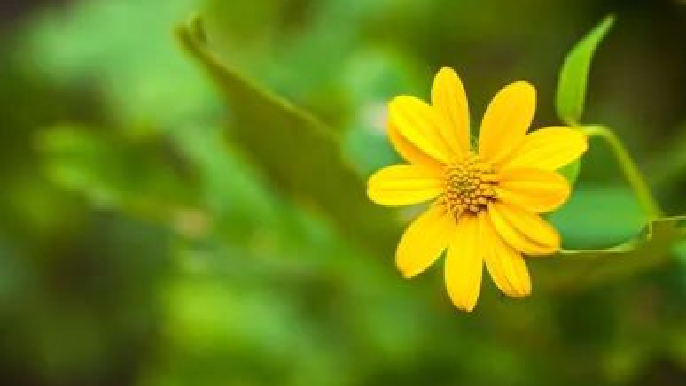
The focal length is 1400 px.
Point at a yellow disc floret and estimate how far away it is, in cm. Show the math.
Location: (468, 185)
Edges: (451, 211), (484, 162)
Span in pixels = √((484 - 451)² + (211 - 162)²) = 59 px
Physical span ≈ 1.2 cm
Distance = focal length × physical span / span in pixels = 1400 × 1.2 / 59 = 28.5 cm
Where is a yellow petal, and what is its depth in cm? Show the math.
Location: (465, 264)
Edges: (463, 308), (467, 216)
Span in pixels = √((467 - 463)² + (308 - 216)²) = 92 px
Physical span ≈ 1.8 cm
Distance = focal length × physical span / span in pixels = 1400 × 1.8 / 92 = 27.4 cm
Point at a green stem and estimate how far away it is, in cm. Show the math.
Location: (628, 169)
Edges: (596, 126), (660, 216)
Span in pixels = √((660 - 596)² + (216 - 126)²) = 110 px
Physical span ≈ 2.5 cm
Distance = focal length × physical span / span in pixels = 1400 × 2.5 / 110 = 31.8 cm
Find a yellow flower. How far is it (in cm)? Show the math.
Location: (475, 186)
Edges: (451, 69), (472, 308)
Span in pixels = √((472 - 451)² + (308 - 69)²) = 240 px
Physical span ≈ 4.8 cm
Distance = focal length × physical span / span in pixels = 1400 × 4.8 / 240 = 28.0 cm
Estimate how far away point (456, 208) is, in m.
0.279
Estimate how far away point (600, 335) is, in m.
0.420
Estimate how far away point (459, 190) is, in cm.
27.8
